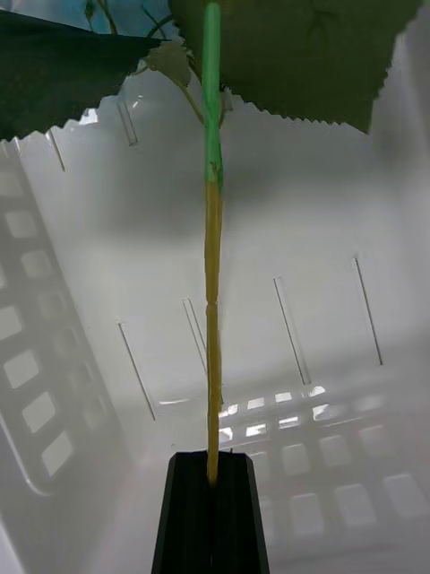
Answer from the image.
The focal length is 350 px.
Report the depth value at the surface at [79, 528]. 18.8 centimeters.
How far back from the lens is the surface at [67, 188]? 22.3 centimeters.
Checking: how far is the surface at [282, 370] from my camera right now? 23.0 centimeters.
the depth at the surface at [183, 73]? 20.1 centimeters.
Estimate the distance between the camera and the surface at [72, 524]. 18.4 centimeters.
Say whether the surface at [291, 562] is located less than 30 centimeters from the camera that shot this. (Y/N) Y.
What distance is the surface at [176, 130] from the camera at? 21.1 centimeters.
